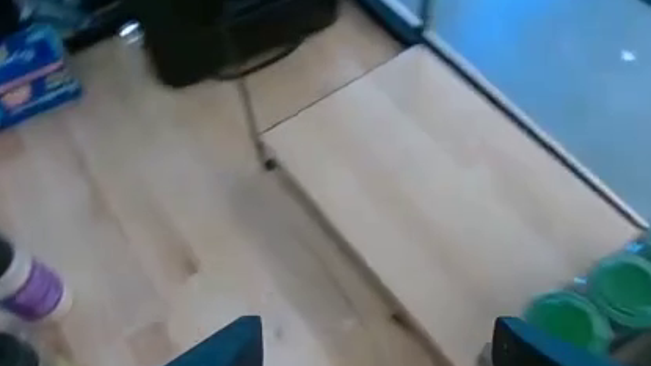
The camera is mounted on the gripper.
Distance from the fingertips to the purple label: 15.1 in.
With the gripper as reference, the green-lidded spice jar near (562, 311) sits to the right.
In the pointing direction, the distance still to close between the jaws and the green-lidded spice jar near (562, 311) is 5.8 in.
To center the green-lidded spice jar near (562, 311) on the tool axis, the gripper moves 4.5 in to the right and 2.8 in down.
